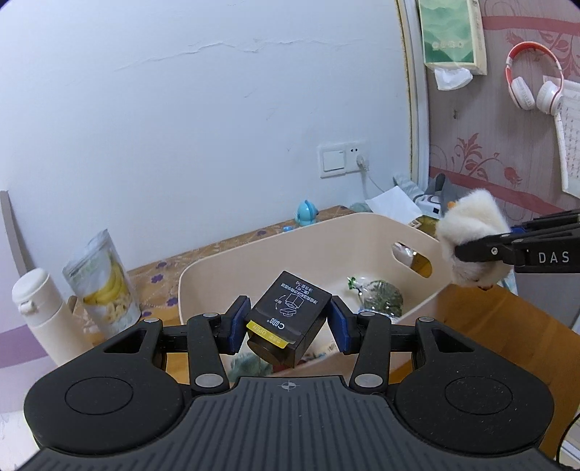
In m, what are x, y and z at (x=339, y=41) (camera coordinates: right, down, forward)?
(0.136, -0.534, 0.585)

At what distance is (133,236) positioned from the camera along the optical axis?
539 mm

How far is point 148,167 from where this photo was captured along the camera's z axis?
1.660 feet

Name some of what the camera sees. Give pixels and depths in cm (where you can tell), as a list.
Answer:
- beige plastic bin (254, 261): 35.7 cm
- white bottle (40, 315)
- plush (472, 216): 16.9 cm
- green packet (384, 299): 35.4 cm
- wooden table (500, 322): 29.2 cm
- banana chip pouch (103, 286): 34.2 cm

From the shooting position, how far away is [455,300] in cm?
35.7

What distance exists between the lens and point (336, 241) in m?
0.402

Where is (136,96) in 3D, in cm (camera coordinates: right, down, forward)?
(-31.4, -28.8, 43.6)

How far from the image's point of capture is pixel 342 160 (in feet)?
2.385

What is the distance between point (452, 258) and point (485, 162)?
2.228ft

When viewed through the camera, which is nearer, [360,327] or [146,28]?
[360,327]

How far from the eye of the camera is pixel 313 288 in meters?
0.136

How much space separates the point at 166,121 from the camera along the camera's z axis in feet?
1.601

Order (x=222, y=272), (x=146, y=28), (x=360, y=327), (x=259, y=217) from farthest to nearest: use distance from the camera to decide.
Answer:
(x=259, y=217), (x=146, y=28), (x=222, y=272), (x=360, y=327)

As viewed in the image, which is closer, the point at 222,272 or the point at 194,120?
the point at 222,272

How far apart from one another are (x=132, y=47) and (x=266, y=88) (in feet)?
1.076

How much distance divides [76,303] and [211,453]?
61.7 centimetres

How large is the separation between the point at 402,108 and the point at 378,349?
2.968 feet

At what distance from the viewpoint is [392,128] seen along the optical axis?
77.8 cm
